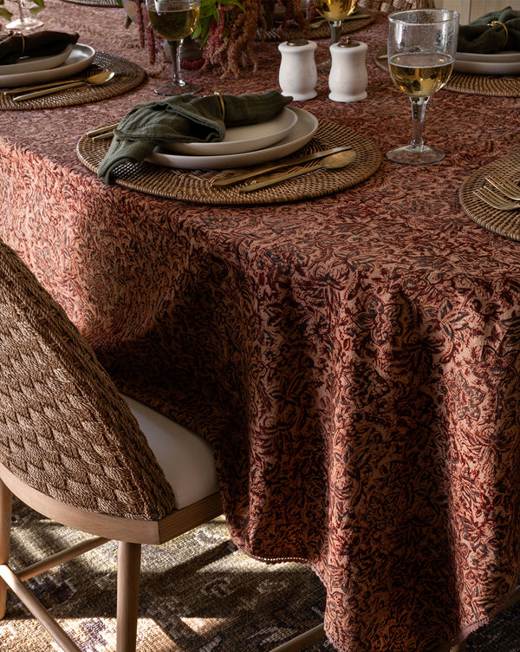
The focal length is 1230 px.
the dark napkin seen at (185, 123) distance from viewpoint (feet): 5.2
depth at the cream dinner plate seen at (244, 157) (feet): 5.1
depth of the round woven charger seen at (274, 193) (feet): 4.9
